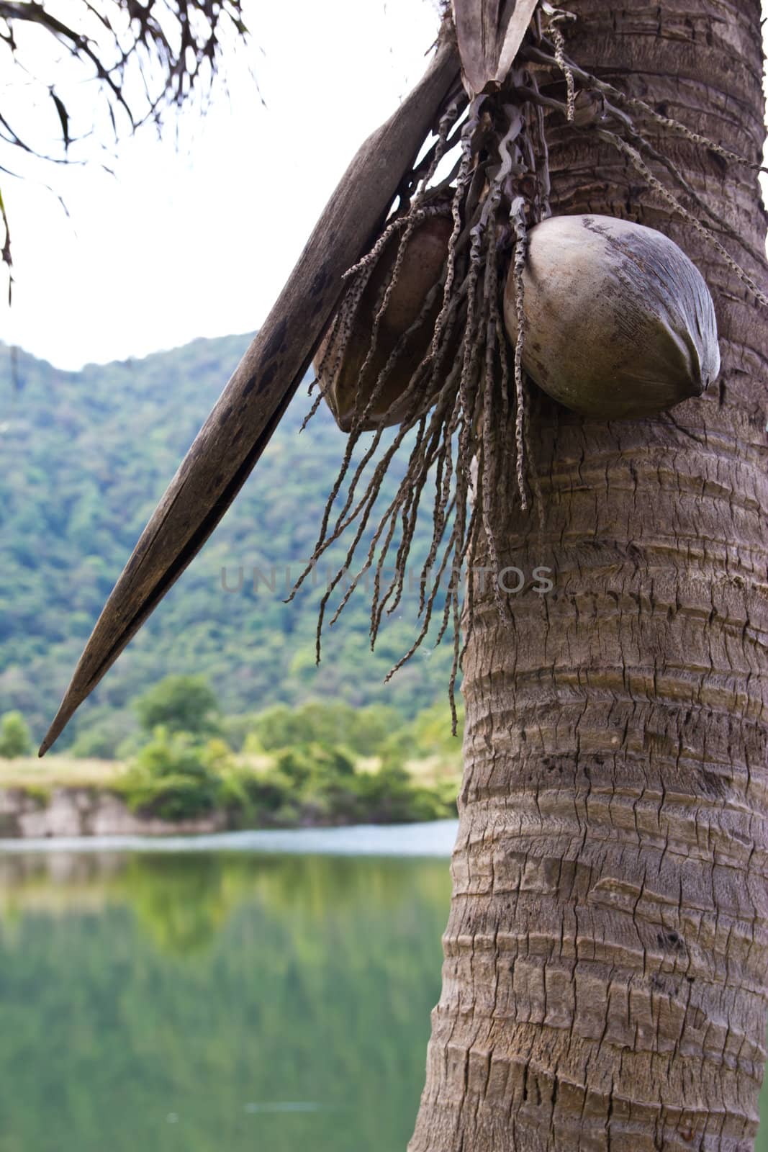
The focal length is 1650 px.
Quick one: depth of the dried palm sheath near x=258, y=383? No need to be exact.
1.6m or so.
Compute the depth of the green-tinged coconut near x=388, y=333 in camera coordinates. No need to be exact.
It's roughly 1.7m from the lens.
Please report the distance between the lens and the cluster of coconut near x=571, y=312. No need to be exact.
1.5m or so.
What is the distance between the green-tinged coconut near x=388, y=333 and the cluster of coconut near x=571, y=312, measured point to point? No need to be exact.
Around 0.2m.
